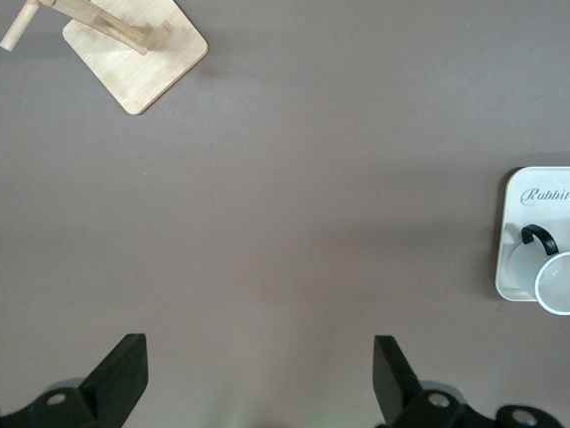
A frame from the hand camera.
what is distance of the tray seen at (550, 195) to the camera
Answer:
59.8 cm
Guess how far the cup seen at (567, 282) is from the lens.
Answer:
59.9 cm
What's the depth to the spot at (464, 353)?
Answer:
66.3 cm
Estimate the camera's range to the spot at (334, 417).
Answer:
69.7 cm
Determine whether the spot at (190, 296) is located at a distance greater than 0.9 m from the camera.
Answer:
No
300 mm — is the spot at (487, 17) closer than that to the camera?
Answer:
No
